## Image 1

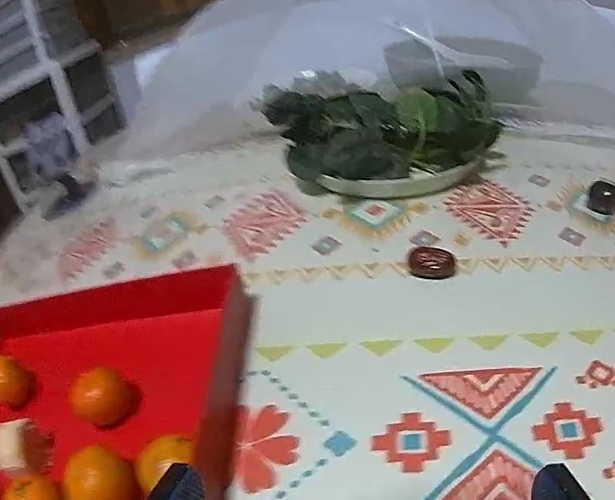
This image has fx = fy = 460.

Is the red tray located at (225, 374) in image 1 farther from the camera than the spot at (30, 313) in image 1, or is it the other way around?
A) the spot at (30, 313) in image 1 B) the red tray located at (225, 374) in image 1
A
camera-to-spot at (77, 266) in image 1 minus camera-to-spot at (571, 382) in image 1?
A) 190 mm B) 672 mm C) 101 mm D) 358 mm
A
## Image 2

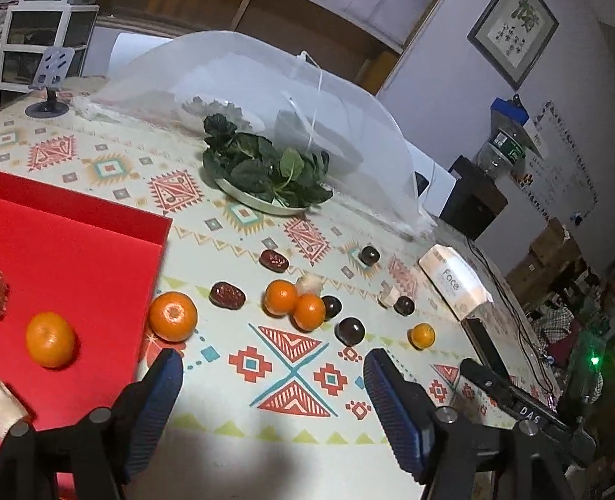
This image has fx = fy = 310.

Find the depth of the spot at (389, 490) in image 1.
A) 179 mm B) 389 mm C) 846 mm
A
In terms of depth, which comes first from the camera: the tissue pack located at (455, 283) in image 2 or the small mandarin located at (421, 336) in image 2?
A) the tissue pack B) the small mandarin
B
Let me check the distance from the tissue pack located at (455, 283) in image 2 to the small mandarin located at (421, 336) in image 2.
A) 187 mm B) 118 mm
A
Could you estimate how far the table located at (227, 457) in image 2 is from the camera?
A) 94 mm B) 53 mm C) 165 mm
C
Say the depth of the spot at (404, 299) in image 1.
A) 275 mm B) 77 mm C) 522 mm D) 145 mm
A
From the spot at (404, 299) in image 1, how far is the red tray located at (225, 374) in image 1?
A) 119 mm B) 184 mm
A
